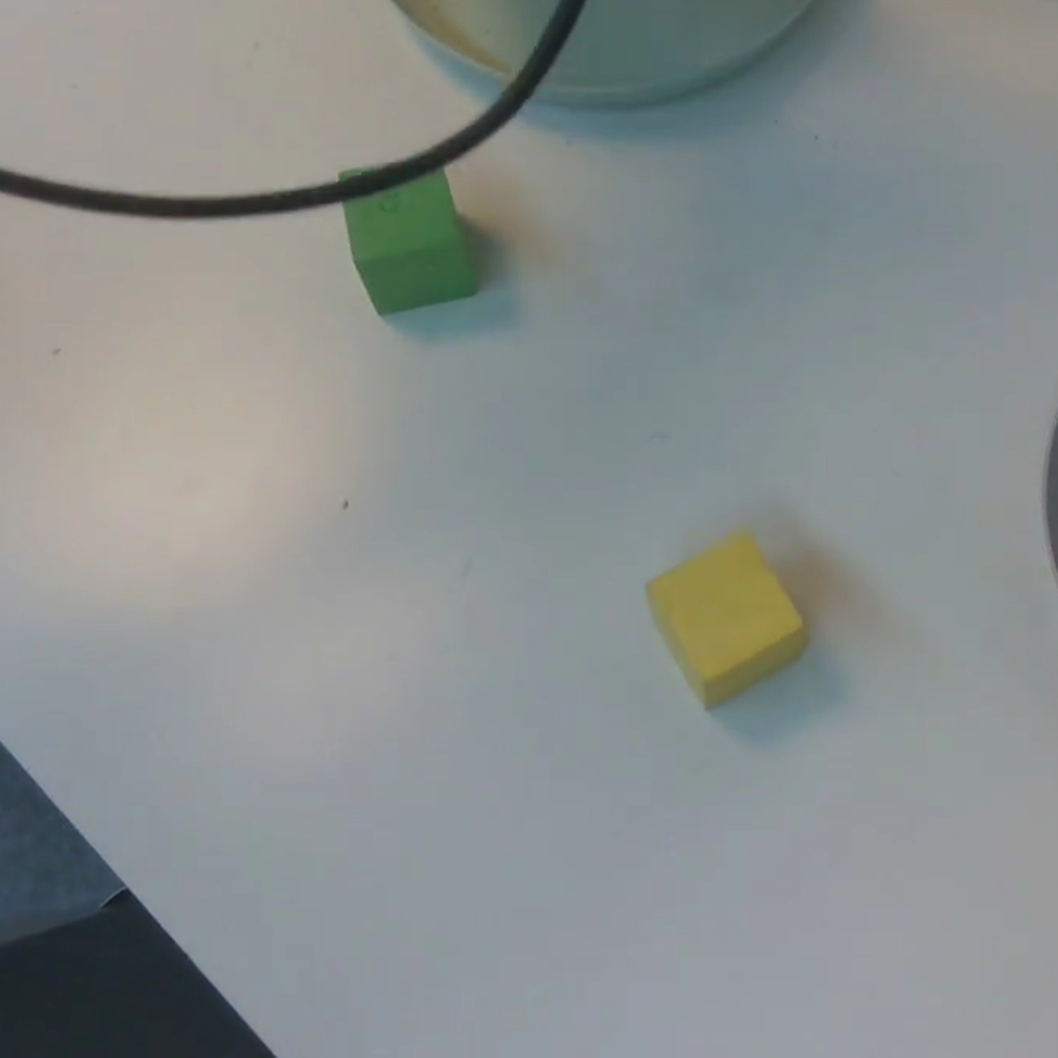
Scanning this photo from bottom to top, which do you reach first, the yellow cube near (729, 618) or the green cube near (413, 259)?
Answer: the yellow cube
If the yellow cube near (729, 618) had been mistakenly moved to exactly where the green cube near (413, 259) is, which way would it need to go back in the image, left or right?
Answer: right
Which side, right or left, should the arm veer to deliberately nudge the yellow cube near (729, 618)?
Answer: right
